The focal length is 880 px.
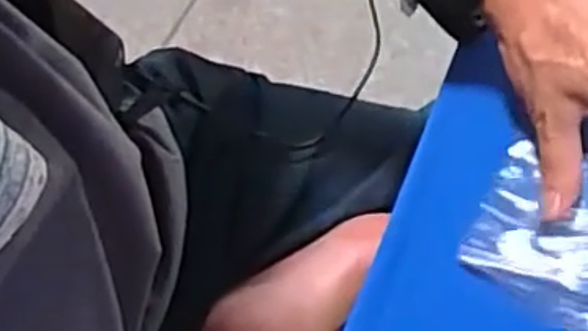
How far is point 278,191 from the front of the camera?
657 mm

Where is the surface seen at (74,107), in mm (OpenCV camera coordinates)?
(-114, -31, 483)

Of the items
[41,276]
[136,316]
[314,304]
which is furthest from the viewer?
[314,304]

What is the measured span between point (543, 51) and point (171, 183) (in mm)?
249

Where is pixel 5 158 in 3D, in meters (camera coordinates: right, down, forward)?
(-0.102, -0.003, 0.334)

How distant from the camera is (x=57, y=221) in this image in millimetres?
441

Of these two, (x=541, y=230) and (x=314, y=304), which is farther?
(x=314, y=304)

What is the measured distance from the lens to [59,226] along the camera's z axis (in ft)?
1.448

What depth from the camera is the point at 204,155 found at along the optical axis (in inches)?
24.67

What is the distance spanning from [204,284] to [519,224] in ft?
0.806

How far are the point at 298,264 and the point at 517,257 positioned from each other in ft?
0.722

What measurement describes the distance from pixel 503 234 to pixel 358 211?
22.4 centimetres

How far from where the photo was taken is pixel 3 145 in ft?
1.087

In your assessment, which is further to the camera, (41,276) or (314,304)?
(314,304)

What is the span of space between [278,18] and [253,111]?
27.72 inches

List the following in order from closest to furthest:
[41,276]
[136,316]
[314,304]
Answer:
[41,276]
[136,316]
[314,304]

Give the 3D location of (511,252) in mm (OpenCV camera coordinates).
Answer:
(115, 47, 457)

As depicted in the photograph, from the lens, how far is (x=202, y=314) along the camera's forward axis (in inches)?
24.38

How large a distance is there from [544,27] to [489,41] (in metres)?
0.079

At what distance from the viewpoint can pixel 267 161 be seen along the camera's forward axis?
0.653 m

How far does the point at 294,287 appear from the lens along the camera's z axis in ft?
2.088

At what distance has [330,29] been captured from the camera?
1297 millimetres
